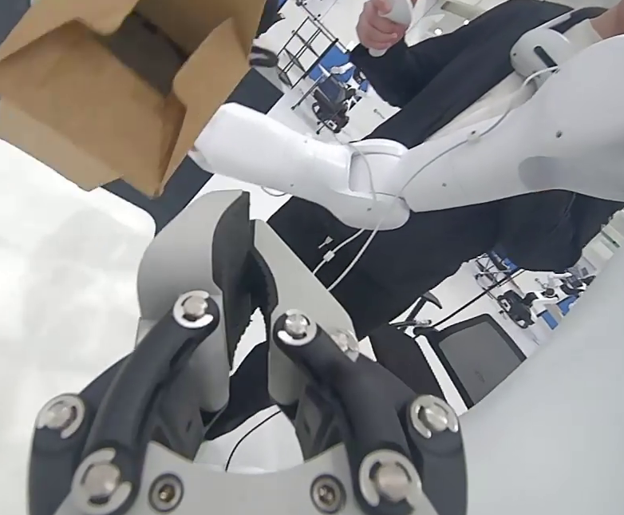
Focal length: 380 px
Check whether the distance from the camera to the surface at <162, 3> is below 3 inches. no
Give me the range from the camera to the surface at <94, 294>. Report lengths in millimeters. 463
